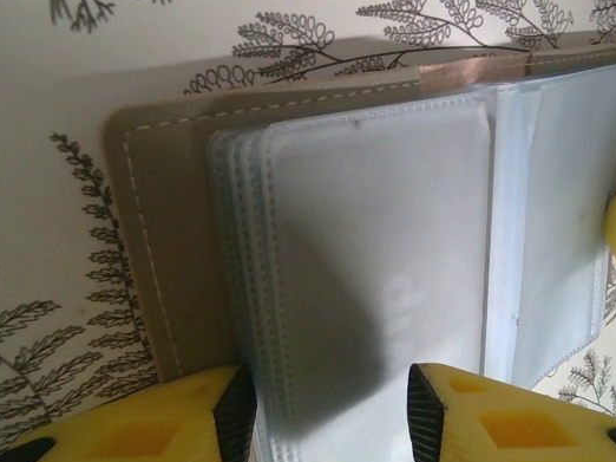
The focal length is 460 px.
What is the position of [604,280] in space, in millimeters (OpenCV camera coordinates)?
(105, 18, 158)

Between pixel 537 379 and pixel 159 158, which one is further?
pixel 537 379

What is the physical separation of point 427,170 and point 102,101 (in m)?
0.062

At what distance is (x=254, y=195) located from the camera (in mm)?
77

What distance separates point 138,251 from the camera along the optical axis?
0.261 feet

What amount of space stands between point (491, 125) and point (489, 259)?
0.034m

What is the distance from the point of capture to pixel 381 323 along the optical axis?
0.100m

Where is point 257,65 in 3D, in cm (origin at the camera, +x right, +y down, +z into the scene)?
(-0.9, -2.9, 8.1)

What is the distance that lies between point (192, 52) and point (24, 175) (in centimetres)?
3.2

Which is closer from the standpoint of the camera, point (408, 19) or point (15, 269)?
point (15, 269)

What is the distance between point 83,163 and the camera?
0.235 ft

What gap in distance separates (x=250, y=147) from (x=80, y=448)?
49mm

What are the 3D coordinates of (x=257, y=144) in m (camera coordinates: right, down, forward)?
(-0.008, -0.014, 0.074)

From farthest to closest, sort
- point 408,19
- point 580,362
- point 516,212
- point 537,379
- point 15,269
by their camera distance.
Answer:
1. point 580,362
2. point 537,379
3. point 516,212
4. point 408,19
5. point 15,269

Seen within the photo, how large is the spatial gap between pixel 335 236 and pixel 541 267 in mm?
78

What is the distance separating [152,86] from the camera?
74 mm

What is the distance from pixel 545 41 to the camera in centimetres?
11.9

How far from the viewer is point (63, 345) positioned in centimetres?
7.8

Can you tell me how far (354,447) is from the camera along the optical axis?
108 millimetres

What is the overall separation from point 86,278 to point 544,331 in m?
0.132

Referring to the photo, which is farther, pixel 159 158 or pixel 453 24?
pixel 453 24

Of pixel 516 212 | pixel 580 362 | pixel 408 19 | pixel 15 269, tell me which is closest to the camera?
pixel 15 269

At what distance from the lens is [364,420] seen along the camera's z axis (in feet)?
0.351
